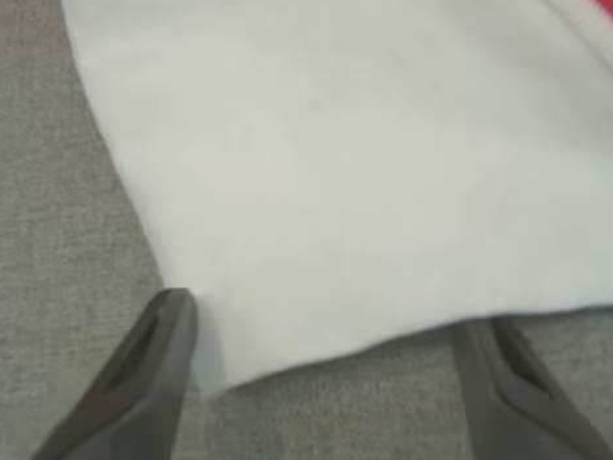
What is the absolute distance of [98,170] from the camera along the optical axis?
13.2 centimetres

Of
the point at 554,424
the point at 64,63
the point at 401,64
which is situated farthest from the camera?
the point at 64,63

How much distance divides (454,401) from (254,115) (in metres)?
0.059

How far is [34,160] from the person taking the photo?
0.456 feet

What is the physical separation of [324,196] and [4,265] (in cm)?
7.2

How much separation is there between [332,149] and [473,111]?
0.077ft

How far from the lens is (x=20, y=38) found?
0.500 feet

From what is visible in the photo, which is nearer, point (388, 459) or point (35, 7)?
point (388, 459)

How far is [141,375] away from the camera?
0.084m

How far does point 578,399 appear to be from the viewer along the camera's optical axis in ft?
0.298

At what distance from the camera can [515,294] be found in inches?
3.67

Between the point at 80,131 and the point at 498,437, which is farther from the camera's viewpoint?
the point at 80,131

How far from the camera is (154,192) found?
0.387 feet

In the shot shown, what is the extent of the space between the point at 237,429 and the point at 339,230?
0.037 m

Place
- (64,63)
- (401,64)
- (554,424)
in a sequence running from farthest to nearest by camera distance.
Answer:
1. (64,63)
2. (401,64)
3. (554,424)

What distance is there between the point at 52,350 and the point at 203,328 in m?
0.035

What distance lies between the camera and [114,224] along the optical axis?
126mm

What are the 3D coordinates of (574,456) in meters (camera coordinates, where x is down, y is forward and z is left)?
(0.026, 0.072, -0.030)

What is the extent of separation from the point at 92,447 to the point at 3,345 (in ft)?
0.216

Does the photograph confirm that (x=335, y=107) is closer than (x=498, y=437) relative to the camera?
No

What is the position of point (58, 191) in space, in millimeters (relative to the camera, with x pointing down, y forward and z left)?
(-8, 134, 52)

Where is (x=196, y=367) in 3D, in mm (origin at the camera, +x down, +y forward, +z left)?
(24, 109, 19)

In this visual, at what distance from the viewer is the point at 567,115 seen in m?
0.096
